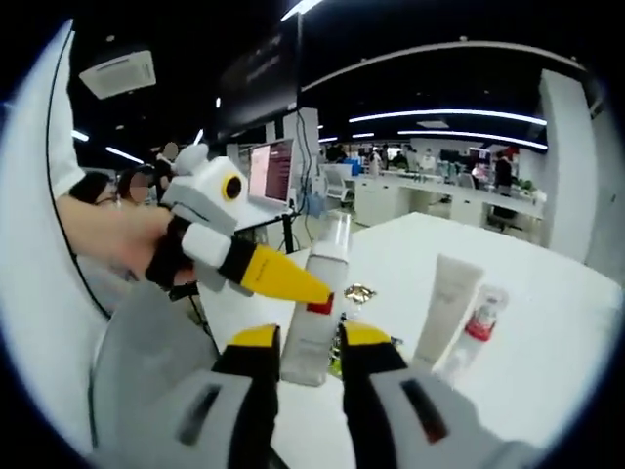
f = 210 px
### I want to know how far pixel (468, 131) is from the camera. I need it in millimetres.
About 3581 millimetres

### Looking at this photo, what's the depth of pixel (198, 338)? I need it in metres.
About 0.288 metres

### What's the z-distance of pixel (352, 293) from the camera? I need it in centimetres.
About 44.9 centimetres

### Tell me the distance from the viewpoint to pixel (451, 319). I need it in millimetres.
About 185 millimetres

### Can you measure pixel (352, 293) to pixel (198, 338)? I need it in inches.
About 13.3 inches

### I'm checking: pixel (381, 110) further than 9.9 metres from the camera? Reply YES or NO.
NO

